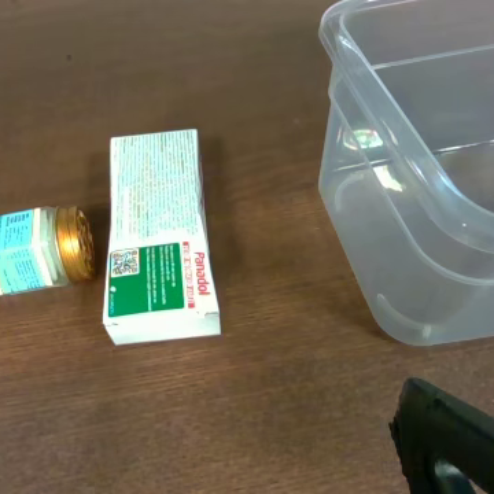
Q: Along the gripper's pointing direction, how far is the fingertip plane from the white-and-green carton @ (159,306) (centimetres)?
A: About 9.5 cm along the axis.
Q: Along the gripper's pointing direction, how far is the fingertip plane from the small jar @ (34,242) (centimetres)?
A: About 12.1 cm along the axis.
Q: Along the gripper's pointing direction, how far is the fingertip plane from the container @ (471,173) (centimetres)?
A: About 17.9 cm along the axis.
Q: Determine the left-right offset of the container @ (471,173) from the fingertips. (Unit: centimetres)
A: 16.6 cm right to line up with the container @ (471,173).
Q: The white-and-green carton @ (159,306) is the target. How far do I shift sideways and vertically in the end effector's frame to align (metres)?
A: The alignment correction needed for the white-and-green carton @ (159,306) in the gripper's frame is 0.011 m left and 0.038 m down.
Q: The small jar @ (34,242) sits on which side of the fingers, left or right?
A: The answer is left.
